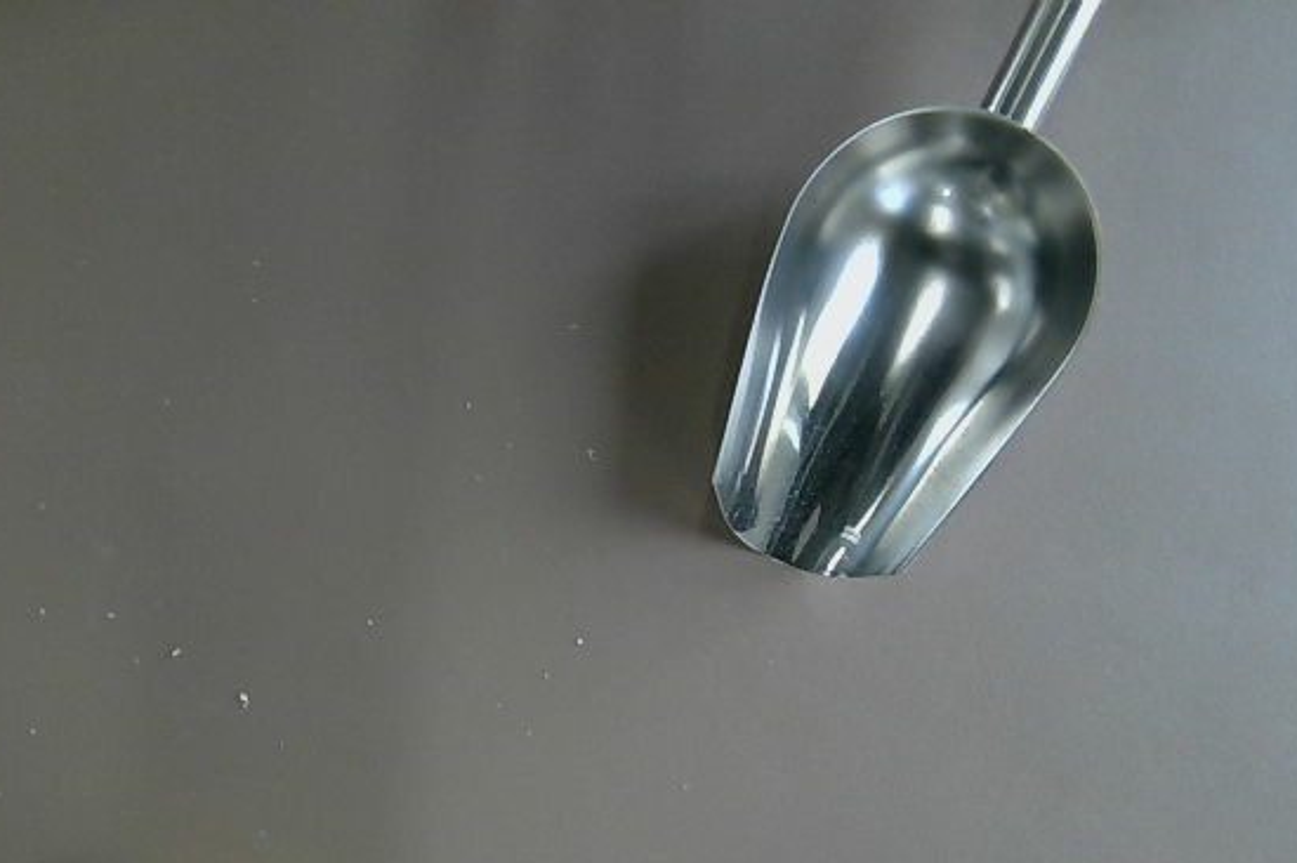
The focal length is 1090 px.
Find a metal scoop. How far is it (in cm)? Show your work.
Pixel: (927, 288)
Opposite edges: (834, 574), (1007, 55)
Size in the image = sqrt((1007 - 834)^2 + (574 - 55)^2) = 547 px
Real size ≈ 16.5 cm
Distance from the camera = focal length * real size / size in the image = 1090 * 16.5 / 547 = 32.9 cm
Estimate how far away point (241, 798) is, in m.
0.36
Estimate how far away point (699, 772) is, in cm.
37.1
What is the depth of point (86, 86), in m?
0.35
